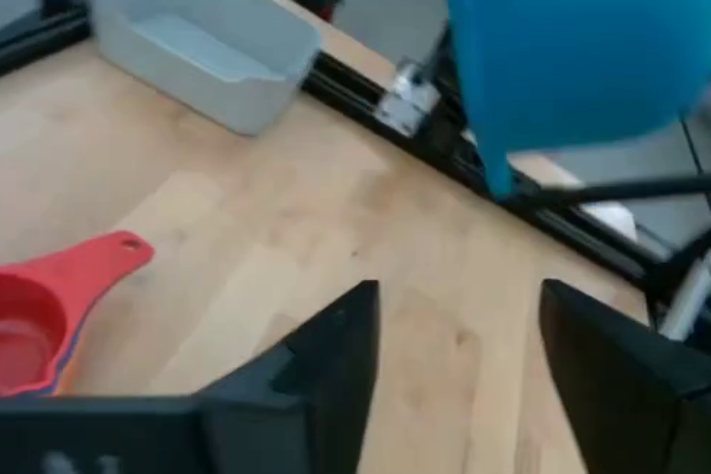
The horizontal direction the blue bowl seen at (587, 47) must move in the image to reach the red cup is left.
Toward the red cup, the blue bowl seen at (587, 47) must move in the image in this vertical direction: down.
Compared with the red cup, the blue bowl seen at (587, 47) is, in distance from the camera, closer.
